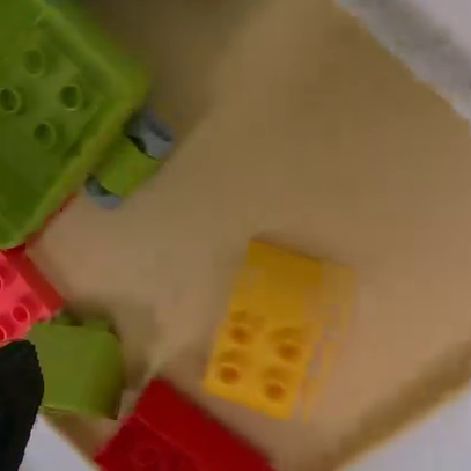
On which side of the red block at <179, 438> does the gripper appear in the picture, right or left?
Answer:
Right.
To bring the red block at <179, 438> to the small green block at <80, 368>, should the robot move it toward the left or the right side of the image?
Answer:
Left.
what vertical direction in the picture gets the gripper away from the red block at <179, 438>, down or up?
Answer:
Up.
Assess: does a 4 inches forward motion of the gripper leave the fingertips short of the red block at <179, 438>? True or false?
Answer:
False.
